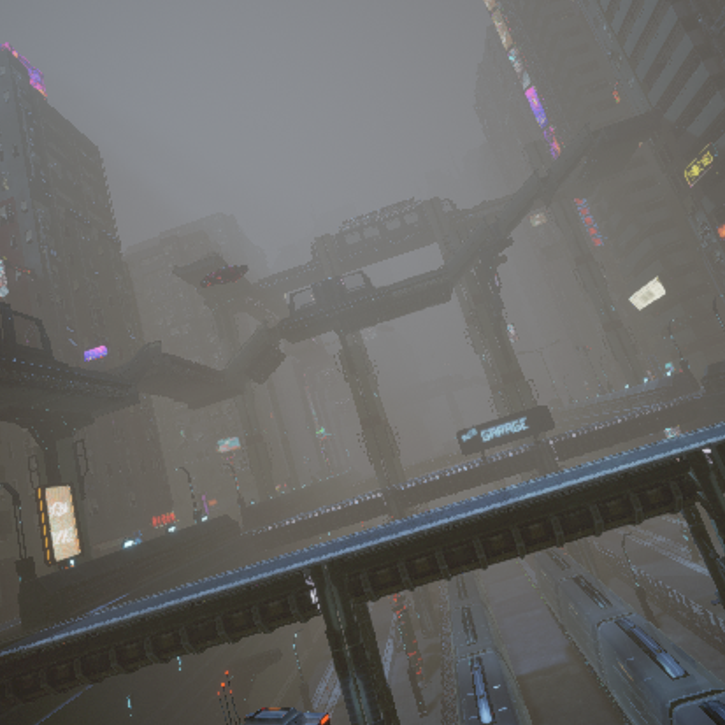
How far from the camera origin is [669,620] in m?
37.5

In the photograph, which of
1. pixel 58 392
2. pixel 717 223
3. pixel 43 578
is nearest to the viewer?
pixel 43 578

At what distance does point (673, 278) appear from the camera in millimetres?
69679

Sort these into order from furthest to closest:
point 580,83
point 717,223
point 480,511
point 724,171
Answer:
point 580,83 → point 717,223 → point 724,171 → point 480,511

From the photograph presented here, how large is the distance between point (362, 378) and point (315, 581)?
41377mm

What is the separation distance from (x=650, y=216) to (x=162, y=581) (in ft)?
220

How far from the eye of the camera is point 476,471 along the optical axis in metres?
48.8

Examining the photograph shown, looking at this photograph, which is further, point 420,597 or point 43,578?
point 420,597

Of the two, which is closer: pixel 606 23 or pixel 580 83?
pixel 606 23

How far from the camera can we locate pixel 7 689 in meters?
20.8

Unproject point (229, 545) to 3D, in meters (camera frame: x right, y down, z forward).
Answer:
(-10.47, 14.01, 45.25)

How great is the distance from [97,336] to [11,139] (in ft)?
65.1

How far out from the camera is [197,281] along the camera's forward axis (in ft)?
222

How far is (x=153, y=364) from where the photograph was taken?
1771 inches

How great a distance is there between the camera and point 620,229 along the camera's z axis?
77.2m

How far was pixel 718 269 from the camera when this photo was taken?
5659cm

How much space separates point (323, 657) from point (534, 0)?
8551 cm

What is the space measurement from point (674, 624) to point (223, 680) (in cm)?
2869

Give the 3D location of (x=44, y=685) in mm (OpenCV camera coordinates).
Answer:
(-11167, 11199, 20628)

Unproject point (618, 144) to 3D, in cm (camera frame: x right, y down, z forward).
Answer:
(2713, -2328, 5808)

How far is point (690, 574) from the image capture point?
4413cm

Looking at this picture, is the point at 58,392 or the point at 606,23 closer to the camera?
the point at 58,392

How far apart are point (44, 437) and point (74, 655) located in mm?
15776
